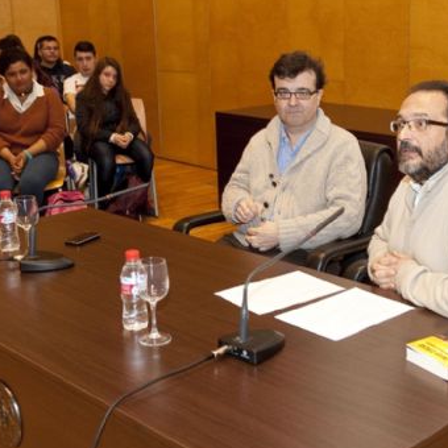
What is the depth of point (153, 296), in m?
2.037
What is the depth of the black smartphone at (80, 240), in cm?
286.7
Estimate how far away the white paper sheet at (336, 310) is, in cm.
211.3
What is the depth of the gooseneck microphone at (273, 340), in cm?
189.1
